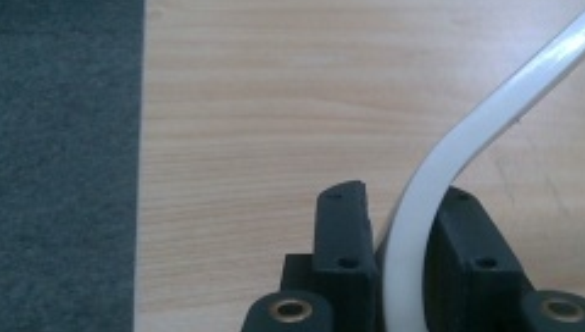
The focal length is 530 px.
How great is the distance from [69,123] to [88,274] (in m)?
0.311

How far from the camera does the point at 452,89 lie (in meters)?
0.252

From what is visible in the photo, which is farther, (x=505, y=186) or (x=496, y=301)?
(x=505, y=186)

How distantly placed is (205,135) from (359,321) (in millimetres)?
157

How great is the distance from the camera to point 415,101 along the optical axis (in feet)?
0.802

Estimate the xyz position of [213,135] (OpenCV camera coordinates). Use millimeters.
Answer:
(-32, -12, 224)

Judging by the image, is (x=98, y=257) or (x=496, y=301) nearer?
(x=496, y=301)

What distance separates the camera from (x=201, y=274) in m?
0.185

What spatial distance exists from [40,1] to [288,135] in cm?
115.3

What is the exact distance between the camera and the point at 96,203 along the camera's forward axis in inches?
35.20

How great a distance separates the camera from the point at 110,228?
868 millimetres

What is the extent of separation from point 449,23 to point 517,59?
0.137 feet

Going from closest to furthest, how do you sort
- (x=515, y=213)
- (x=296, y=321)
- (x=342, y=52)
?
(x=296, y=321), (x=515, y=213), (x=342, y=52)

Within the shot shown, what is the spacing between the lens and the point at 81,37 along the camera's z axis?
1.133 m

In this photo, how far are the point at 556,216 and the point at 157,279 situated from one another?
15.8 cm

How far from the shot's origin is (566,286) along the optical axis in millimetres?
188

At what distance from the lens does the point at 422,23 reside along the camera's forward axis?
0.284 metres

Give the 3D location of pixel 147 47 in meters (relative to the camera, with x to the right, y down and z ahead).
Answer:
(-0.066, -0.054, 0.255)

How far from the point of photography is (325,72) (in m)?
0.253

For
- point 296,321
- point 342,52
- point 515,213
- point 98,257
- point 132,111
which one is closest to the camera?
point 296,321

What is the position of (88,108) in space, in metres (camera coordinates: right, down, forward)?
(-0.373, -0.104, 1.019)

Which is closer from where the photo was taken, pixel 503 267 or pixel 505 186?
pixel 503 267

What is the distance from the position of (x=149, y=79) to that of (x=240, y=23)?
5.8 cm
